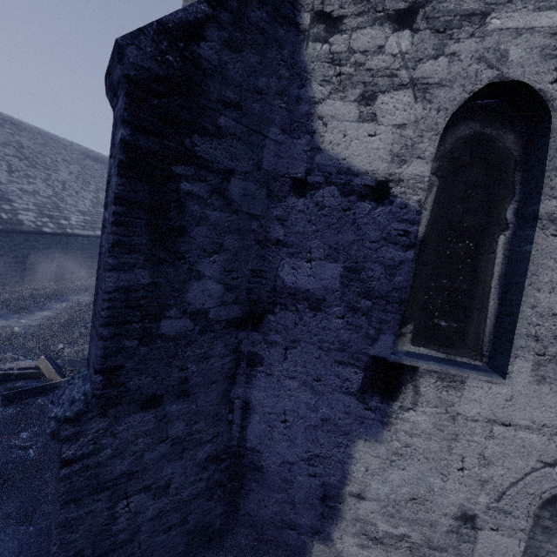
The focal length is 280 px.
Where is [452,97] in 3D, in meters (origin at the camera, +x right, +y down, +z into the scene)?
(1.54, -1.61, 2.48)

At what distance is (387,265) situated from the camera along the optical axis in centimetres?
271

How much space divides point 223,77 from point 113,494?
12.1 feet

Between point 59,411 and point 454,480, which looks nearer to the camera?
point 59,411

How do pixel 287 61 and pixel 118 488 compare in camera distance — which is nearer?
pixel 118 488

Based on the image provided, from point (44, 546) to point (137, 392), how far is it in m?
2.52

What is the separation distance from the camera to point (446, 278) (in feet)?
9.55

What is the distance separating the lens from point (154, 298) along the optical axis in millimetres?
2334

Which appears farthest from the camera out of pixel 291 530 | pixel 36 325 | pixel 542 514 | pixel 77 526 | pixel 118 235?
pixel 36 325

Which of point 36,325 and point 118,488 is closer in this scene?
point 118,488

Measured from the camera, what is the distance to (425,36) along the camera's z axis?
2.48 m

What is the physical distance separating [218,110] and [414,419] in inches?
135

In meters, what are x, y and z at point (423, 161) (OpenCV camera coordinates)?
(1.34, -1.08, 2.57)

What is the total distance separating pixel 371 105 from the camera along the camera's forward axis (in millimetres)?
2613

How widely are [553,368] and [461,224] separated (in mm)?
1522

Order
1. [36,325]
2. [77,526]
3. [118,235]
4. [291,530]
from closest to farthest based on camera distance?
[118,235] → [77,526] → [291,530] → [36,325]

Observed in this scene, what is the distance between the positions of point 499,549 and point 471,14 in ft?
16.3

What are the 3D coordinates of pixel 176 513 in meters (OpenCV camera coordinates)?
(-1.05, 2.41, 2.86)

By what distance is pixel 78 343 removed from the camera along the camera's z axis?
24.3 ft

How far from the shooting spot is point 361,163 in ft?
8.77

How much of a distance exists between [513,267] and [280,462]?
3.14m

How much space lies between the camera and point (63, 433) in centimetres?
210

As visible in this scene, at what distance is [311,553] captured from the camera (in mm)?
3133
